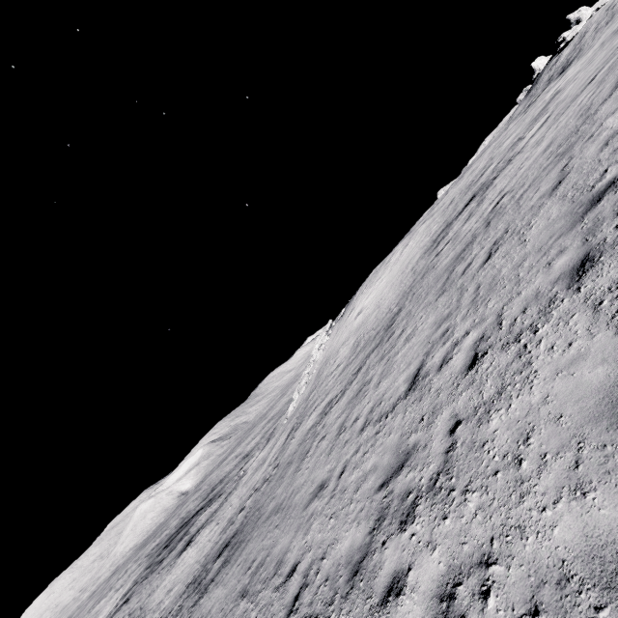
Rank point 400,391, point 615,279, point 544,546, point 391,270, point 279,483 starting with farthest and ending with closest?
point 391,270 → point 279,483 → point 400,391 → point 615,279 → point 544,546

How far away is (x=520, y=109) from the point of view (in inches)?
1175

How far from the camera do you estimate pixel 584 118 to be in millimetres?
8945

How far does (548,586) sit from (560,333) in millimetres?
2943

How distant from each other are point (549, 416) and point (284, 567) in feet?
23.8

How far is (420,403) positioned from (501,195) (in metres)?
9.42

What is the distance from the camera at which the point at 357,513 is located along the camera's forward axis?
6023 mm

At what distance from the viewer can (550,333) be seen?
436 cm

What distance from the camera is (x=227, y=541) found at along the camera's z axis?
16.5 meters

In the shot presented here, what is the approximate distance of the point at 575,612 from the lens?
7.47 ft

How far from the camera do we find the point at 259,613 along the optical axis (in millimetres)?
7121

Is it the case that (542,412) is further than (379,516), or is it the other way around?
(379,516)

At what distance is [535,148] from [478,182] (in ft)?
19.0

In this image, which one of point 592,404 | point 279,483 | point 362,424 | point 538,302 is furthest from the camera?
point 279,483

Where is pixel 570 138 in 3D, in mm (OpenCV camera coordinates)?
(7502, -4895, 8875)

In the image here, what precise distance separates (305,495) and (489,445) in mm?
7159

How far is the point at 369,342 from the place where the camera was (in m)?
15.7

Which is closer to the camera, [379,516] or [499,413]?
[499,413]

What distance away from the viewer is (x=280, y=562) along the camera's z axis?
312 inches

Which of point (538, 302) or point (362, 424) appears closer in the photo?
point (538, 302)

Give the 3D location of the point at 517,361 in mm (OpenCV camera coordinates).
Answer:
(3123, 790, 4637)

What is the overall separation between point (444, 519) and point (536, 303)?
364 centimetres

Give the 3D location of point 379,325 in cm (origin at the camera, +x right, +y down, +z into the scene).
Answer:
(363, 88, 1602)
